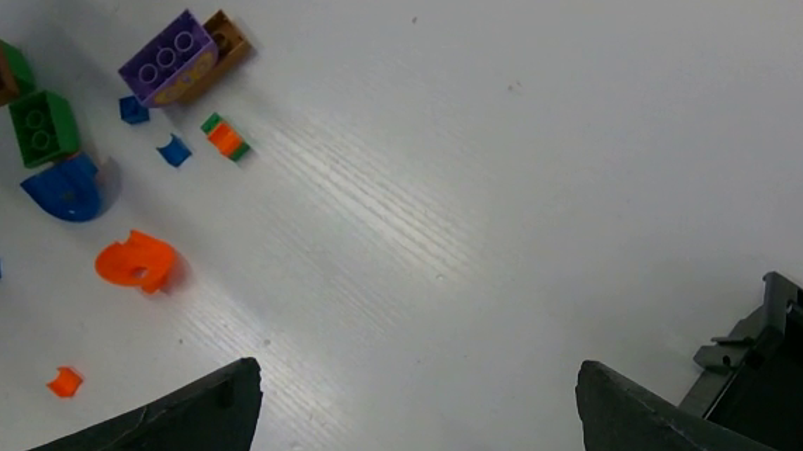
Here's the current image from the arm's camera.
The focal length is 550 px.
In a pixel editor, which arrow, left or right, would you hold to drag a marker placed on the green brick at (45, 124) over to the purple brick at (182, 52)?
right
With pixel x growing to the right, is the x of the purple brick at (182, 52) minus the x of the green brick at (45, 124) negative or positive?
positive
Moving sideways, through which edge could the brown lego at (232, 45) leave the frame only after the longer trip: right or left?
right
If I poke the brown lego at (232, 45) on its right side, will it slide toward the centre of the photo?
no
